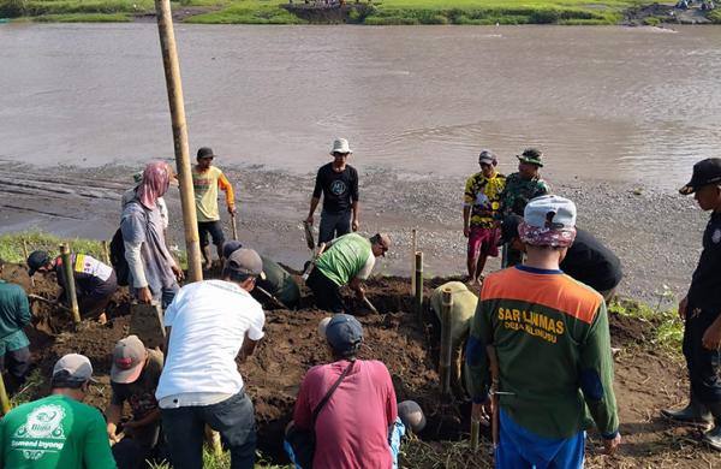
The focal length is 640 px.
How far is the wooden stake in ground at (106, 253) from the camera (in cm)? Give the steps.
Edges: (104, 240), (106, 263)
Real size ≈ 29.2 cm
Apparent size = √((106 − 104)² + (263 − 240)²) = 23 px
Depth = focal length × real size ÷ apparent size = 640 × 29.2 ÷ 23 = 812.5 cm
